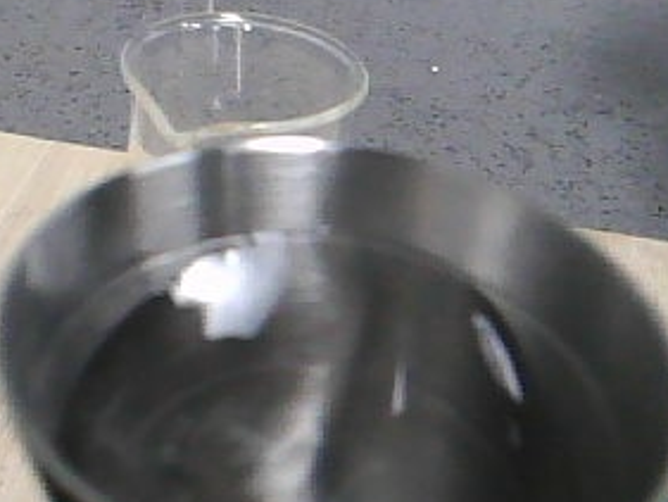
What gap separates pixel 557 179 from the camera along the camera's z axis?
0.37m

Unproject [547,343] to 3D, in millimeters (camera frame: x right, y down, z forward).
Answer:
(19, 8, 107)

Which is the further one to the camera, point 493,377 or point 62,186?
point 62,186

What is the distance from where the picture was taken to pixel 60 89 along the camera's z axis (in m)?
0.38

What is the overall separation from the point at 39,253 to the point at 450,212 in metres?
0.04

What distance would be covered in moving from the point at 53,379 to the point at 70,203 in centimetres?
1.6

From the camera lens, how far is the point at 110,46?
409 millimetres

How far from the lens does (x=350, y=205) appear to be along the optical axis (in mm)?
110

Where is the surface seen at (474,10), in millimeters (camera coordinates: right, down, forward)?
(57, -98, 476)

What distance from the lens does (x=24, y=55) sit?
1.300 ft

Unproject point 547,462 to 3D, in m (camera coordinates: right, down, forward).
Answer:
(0.018, 0.017, 0.102)

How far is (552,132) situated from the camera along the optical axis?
1.299 feet

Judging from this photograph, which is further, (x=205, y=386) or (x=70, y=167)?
(x=70, y=167)

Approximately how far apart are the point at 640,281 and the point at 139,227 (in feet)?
0.69

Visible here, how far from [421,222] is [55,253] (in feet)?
0.11

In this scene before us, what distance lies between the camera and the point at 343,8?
0.46m

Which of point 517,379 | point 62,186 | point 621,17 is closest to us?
point 517,379

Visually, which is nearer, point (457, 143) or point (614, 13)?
point (457, 143)

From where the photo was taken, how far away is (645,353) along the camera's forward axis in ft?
0.33

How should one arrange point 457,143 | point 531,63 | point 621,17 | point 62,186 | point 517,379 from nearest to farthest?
1. point 517,379
2. point 62,186
3. point 457,143
4. point 531,63
5. point 621,17

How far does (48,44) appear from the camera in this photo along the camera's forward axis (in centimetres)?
40.5

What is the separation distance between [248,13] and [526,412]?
356 mm
